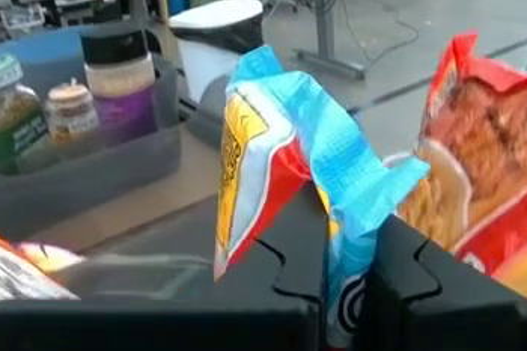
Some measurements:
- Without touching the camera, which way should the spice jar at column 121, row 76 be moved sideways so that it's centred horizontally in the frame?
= right
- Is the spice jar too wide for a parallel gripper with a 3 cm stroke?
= Yes.
